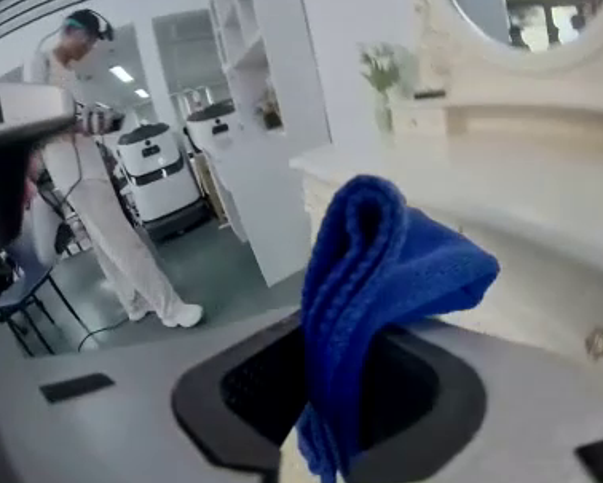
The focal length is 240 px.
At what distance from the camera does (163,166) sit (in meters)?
2.075

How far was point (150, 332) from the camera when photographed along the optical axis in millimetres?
1320

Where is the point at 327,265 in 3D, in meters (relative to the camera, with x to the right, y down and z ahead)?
(0.010, 0.009, 0.091)

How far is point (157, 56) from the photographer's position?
216.9 centimetres

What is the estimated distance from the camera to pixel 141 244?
1.145 metres

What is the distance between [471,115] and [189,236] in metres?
2.383

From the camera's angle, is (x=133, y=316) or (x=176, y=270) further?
(x=176, y=270)

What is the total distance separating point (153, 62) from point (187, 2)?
90.2 cm

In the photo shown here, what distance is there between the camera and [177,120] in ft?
8.554

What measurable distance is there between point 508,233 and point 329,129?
1.136m

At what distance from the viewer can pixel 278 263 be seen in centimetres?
139.3

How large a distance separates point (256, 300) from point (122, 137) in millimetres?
1918

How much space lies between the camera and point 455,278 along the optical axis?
0.259ft

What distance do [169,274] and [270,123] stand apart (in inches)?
54.72

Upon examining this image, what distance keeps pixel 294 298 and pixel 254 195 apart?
0.577 metres

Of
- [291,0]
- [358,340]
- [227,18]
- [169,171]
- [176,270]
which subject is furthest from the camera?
[169,171]

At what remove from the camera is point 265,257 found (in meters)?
1.338

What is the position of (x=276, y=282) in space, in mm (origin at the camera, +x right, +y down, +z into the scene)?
(-145, 243, 1440)

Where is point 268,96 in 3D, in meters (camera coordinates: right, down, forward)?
(-0.255, -1.003, 1.491)

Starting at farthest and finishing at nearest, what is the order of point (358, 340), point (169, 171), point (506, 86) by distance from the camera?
point (169, 171), point (506, 86), point (358, 340)

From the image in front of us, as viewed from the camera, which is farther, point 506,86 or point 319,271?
point 506,86

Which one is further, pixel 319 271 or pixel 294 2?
pixel 294 2

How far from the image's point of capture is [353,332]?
82mm
